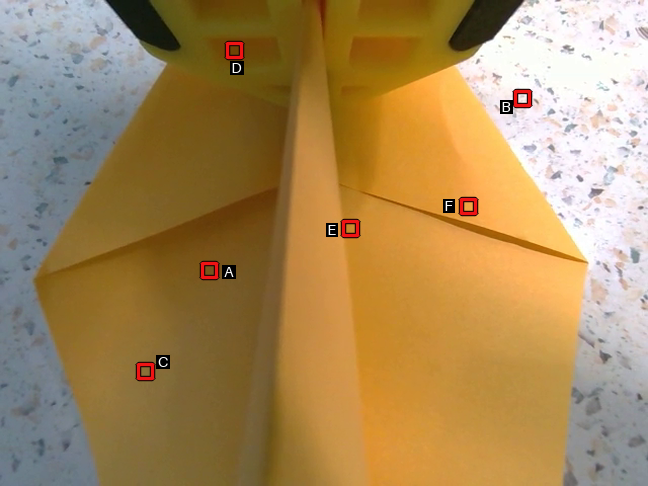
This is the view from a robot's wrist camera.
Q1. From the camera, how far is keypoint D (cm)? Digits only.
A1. 7.0

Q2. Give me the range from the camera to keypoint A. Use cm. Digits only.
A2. 8.1

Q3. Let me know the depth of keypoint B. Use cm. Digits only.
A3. 9.4

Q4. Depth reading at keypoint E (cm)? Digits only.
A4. 8.4

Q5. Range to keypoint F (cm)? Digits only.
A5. 8.5

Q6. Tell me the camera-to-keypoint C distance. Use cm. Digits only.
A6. 7.6

